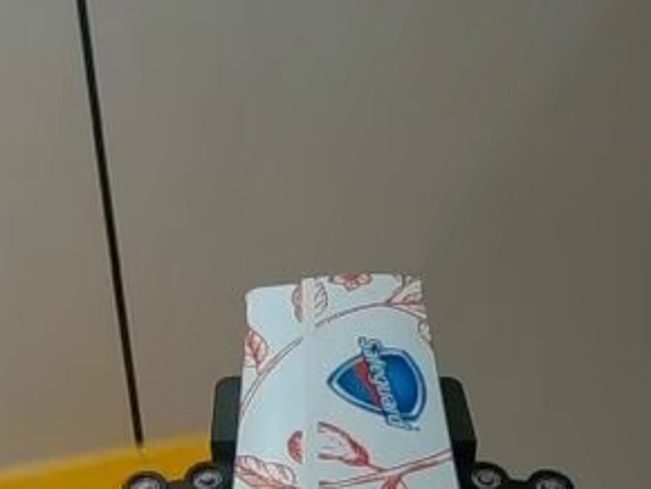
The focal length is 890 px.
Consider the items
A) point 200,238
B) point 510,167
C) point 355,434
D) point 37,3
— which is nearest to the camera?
point 355,434

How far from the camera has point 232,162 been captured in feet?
1.383

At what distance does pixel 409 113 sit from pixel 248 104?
3.22 inches

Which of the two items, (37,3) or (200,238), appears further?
(200,238)

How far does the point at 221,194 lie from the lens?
423 millimetres

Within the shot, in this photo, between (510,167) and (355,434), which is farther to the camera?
(510,167)

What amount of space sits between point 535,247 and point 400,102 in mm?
113

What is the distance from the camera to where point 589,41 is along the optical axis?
45.7 centimetres

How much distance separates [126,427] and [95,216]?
110 mm

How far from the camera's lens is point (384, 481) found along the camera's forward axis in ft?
0.445

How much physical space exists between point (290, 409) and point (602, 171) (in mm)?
373

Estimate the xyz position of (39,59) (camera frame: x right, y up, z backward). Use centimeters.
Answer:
(-12.7, 8.2, -38.5)

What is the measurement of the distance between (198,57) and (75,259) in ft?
0.364

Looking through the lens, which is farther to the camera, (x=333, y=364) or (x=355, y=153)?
(x=355, y=153)

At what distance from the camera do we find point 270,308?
163mm

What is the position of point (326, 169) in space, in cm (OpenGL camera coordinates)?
(0.0, 3.7, -43.6)

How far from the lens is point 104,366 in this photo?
0.429 m

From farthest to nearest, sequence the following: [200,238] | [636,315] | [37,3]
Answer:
[636,315]
[200,238]
[37,3]

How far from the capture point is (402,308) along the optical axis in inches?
6.35

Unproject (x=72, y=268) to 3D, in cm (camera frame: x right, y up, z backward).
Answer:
(-11.9, -1.1, -41.2)

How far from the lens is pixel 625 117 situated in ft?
1.556

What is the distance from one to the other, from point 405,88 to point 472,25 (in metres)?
0.046

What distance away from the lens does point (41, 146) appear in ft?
1.293
